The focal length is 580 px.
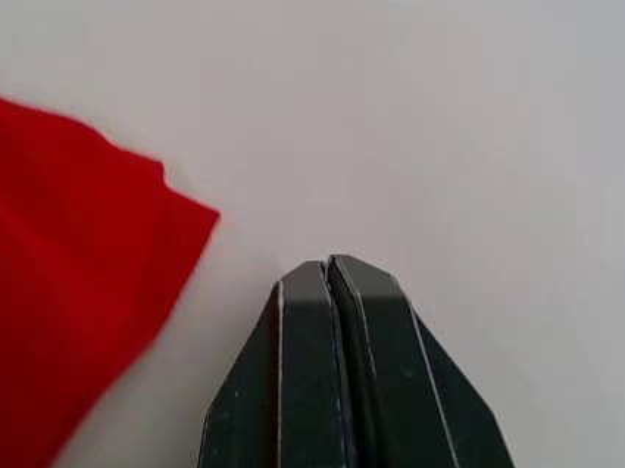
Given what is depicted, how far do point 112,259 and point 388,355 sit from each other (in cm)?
5.3

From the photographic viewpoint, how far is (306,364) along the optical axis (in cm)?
6.5

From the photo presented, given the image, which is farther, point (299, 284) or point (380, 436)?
point (299, 284)

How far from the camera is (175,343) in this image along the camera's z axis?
0.304ft

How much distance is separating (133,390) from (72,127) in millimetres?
50

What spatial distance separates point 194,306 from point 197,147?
30 millimetres

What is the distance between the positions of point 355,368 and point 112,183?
58 mm

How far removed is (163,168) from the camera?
4.19 inches

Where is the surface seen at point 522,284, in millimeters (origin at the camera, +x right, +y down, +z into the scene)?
(40, 10, 112)

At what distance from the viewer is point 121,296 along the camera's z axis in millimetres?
94

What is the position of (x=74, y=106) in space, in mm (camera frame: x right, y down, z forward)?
(-43, -23, 101)

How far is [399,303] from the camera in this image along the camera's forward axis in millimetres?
73

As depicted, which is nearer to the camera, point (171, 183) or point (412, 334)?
point (412, 334)

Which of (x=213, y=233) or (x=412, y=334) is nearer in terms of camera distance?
(x=412, y=334)

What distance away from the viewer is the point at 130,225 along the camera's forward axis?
9.7 cm

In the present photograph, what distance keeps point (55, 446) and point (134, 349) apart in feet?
0.06

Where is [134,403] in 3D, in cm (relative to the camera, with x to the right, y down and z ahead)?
(-2.7, 2.6, 8.7)

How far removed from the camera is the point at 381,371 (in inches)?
2.48

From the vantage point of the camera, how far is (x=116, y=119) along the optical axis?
0.10 metres

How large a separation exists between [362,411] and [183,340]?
42mm

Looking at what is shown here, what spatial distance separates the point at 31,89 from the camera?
0.327 ft
